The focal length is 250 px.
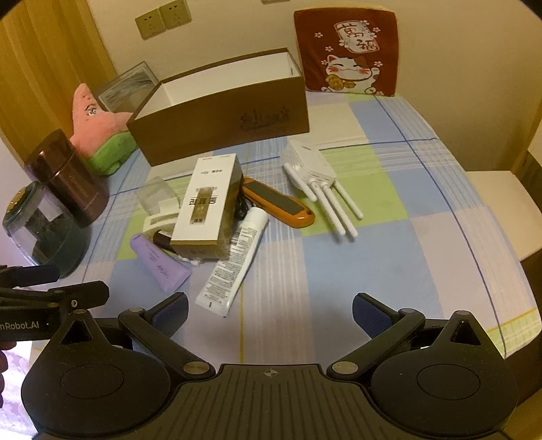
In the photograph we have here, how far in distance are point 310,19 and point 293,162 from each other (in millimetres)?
379

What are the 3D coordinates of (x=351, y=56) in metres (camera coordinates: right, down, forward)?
(0.178, -0.398, 0.443)

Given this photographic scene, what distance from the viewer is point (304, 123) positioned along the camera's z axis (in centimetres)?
43.2

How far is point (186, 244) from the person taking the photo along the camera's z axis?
27.1cm

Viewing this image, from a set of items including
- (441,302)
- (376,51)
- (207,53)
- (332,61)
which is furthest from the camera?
(207,53)

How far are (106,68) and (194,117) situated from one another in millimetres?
520

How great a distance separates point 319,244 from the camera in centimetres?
30.7

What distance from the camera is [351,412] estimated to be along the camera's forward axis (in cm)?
4.2

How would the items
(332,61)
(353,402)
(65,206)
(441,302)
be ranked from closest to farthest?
1. (353,402)
2. (441,302)
3. (65,206)
4. (332,61)

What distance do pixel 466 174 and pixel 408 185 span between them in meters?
0.127

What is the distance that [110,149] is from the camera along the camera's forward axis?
460 millimetres

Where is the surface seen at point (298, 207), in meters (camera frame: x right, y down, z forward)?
(0.035, -0.033, 0.322)

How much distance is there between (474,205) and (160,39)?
2.935 feet

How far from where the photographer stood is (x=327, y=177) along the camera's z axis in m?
0.325

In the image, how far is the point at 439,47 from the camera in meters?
0.549

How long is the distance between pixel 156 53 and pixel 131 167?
1.388 ft

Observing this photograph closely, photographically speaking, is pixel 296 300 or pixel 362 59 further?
pixel 362 59

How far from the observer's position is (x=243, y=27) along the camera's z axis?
560 millimetres

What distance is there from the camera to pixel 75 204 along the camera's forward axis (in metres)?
0.378

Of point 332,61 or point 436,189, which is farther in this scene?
point 332,61

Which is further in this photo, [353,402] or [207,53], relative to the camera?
[207,53]

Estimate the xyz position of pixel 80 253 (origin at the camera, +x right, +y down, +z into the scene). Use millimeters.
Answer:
(-346, 36, 360)

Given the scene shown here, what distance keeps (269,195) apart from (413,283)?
218 mm
